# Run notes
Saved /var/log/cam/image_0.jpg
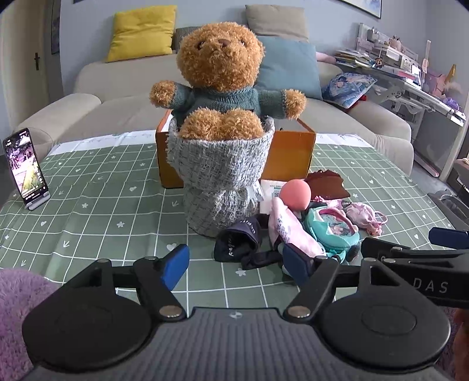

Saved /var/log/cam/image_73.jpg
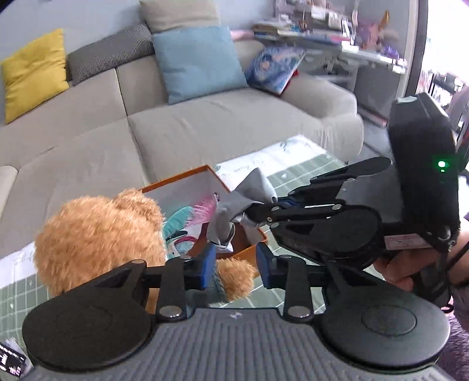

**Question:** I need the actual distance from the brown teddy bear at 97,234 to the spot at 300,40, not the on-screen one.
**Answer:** roughly 1.376 metres

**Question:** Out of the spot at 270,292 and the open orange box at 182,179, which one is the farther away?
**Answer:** the open orange box at 182,179

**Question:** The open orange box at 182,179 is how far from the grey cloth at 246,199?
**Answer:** roughly 0.245 metres

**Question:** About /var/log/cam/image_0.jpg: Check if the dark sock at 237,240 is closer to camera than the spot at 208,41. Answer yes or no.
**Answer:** no

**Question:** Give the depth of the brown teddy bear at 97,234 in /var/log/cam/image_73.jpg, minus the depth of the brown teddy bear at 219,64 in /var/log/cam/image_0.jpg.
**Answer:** -0.109 metres

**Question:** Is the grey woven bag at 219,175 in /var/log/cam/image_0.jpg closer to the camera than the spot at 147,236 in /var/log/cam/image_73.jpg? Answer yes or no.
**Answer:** no

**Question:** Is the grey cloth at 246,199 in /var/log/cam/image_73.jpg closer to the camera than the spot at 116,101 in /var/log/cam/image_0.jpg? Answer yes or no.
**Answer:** yes

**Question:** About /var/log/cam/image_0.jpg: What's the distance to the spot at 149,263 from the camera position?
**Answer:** roughly 0.090 metres

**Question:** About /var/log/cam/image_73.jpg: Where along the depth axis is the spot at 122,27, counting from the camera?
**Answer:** roughly 0.832 metres

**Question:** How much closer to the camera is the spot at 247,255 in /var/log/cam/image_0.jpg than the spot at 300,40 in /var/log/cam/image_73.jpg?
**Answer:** 0.730 metres

